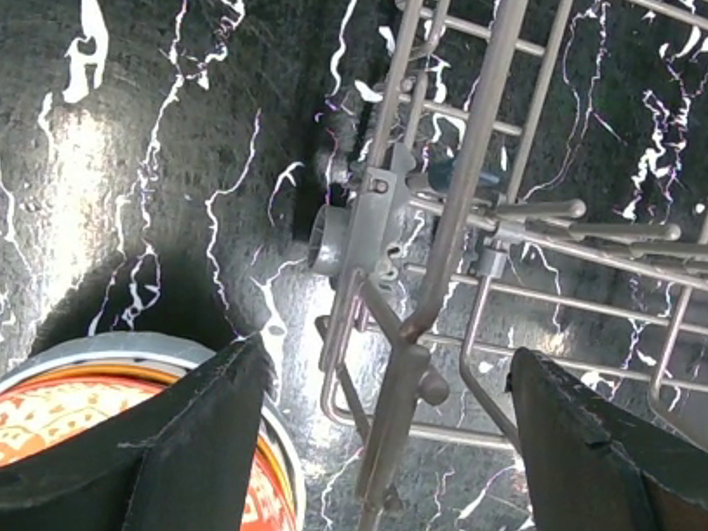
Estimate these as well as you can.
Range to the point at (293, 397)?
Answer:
roughly 298 mm
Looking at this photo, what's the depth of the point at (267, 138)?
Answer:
roughly 271 mm
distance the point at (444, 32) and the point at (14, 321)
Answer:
roughly 205 mm
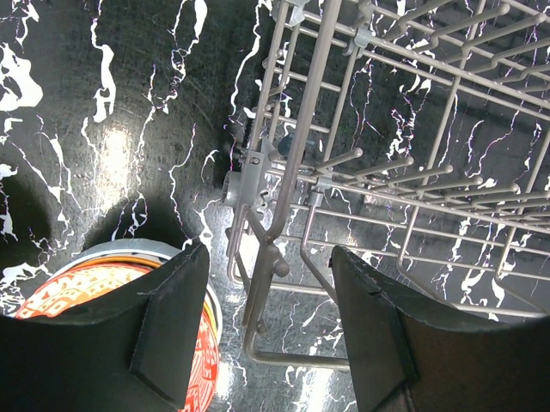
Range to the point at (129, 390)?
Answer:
roughly 70 mm
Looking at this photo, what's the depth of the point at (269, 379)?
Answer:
roughly 335 mm
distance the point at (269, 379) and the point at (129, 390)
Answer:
roughly 298 mm
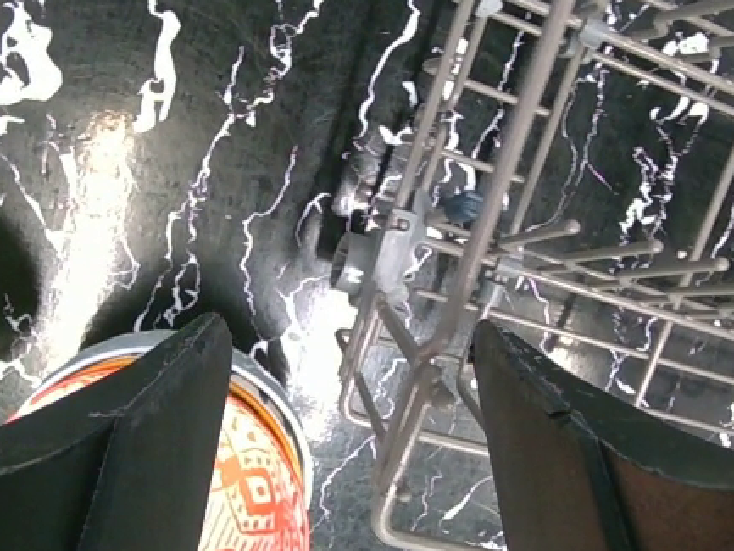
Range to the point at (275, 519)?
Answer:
roughly 222 mm
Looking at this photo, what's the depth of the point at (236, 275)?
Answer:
roughly 308 mm
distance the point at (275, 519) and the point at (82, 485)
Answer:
roughly 162 mm
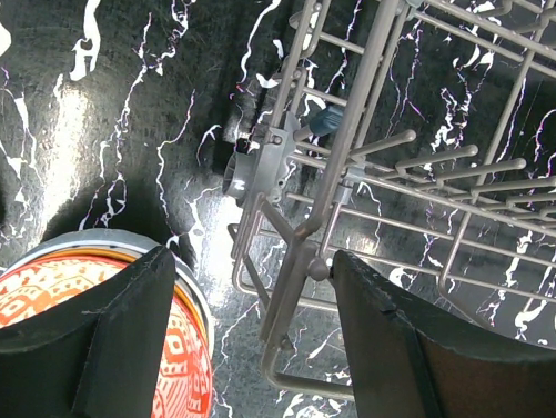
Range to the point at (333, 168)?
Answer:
roughly 120 mm
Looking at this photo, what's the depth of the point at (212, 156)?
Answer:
roughly 273 mm
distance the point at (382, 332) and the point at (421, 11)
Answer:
roughly 248 mm
